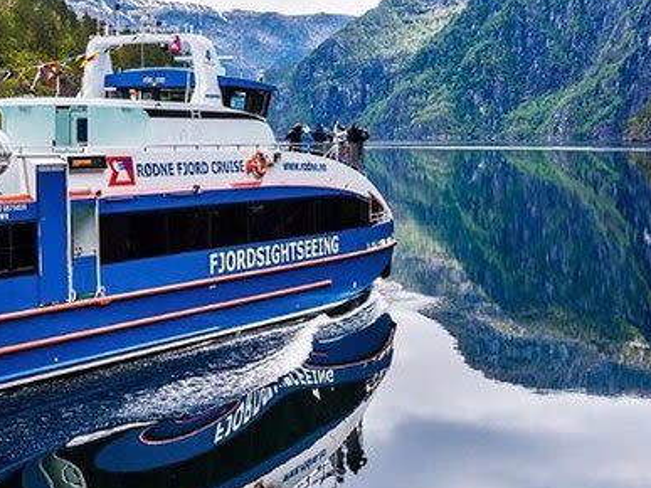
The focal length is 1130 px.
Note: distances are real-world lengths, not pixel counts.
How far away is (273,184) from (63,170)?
257 inches

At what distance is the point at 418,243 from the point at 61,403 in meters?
27.4

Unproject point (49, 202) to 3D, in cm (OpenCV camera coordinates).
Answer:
(-455, -68, 1834)

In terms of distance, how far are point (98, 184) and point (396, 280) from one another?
16.1 m

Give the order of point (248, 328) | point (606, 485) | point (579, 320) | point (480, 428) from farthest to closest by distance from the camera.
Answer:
point (579, 320), point (248, 328), point (480, 428), point (606, 485)

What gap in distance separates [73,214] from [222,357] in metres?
4.19

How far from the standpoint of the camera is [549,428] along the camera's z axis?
18509 mm

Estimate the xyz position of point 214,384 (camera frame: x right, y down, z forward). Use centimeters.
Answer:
(-191, 241, 1936)

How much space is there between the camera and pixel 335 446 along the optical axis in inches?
666

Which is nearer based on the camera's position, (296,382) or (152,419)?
(152,419)

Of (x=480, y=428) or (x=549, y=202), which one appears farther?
(x=549, y=202)

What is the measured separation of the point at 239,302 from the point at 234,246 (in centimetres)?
116

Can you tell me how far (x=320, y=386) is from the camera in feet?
66.1

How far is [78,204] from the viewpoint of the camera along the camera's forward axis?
19.1 m

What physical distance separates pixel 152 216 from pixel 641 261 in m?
22.6

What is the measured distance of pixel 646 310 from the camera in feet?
97.5

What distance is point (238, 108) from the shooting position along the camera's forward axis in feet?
84.7

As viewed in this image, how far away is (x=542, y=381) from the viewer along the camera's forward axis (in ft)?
71.7

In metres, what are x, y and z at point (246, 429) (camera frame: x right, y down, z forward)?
(-1.19, 2.79, 16.98)

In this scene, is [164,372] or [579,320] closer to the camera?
[164,372]

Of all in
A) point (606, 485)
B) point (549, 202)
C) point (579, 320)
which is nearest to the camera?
point (606, 485)

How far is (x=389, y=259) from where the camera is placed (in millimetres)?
31178

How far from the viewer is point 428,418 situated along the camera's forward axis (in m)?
18.9
